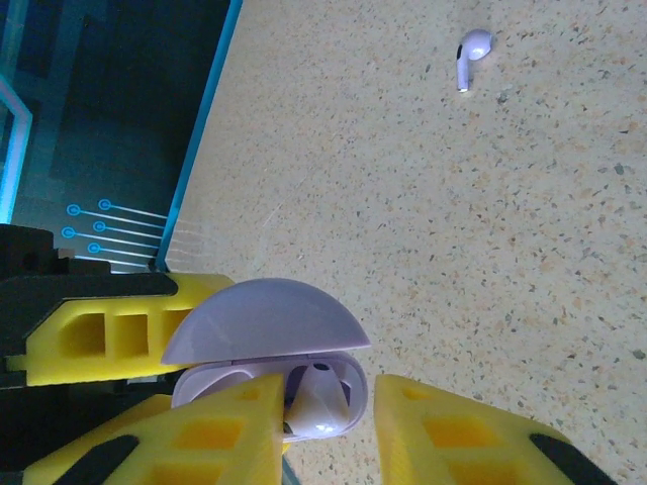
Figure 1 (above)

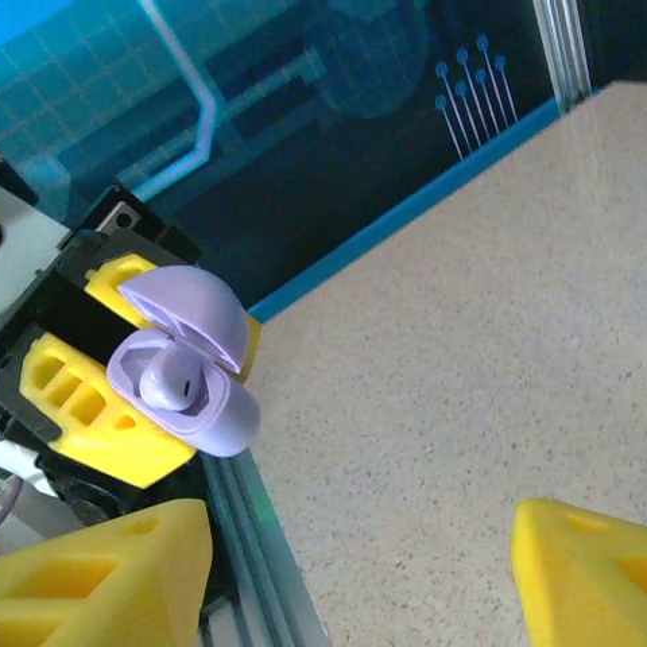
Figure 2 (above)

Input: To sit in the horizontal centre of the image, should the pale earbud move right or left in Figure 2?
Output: right
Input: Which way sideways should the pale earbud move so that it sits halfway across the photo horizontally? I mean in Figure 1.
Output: left
